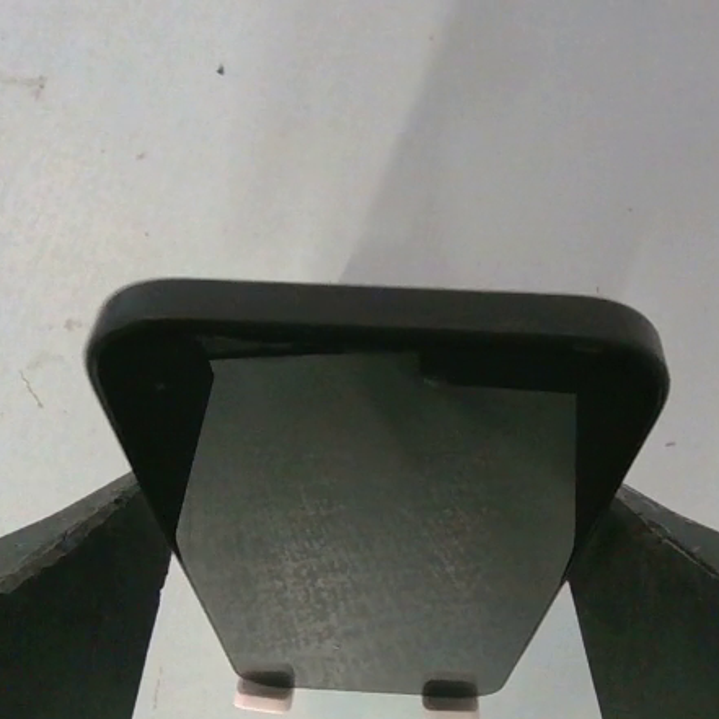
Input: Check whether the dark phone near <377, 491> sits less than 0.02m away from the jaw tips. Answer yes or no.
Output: no
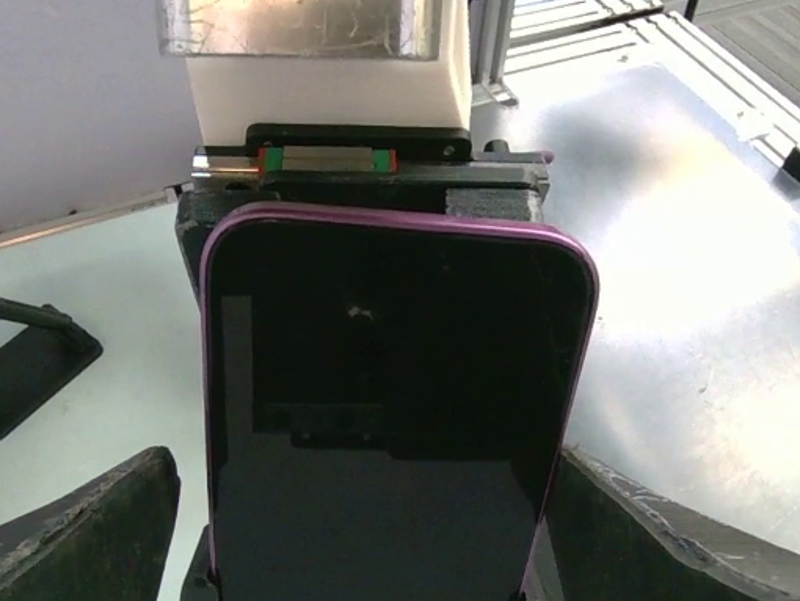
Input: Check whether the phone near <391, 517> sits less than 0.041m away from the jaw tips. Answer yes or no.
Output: yes
